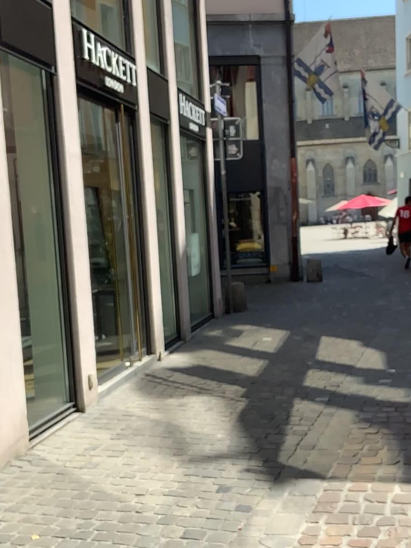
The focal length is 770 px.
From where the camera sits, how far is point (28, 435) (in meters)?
4.86

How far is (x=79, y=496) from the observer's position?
3.81 m

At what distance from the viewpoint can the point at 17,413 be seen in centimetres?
453

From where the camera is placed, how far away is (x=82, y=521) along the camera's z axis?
11.4ft

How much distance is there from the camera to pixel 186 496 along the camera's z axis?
3.75 metres

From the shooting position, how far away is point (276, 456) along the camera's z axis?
4208 millimetres
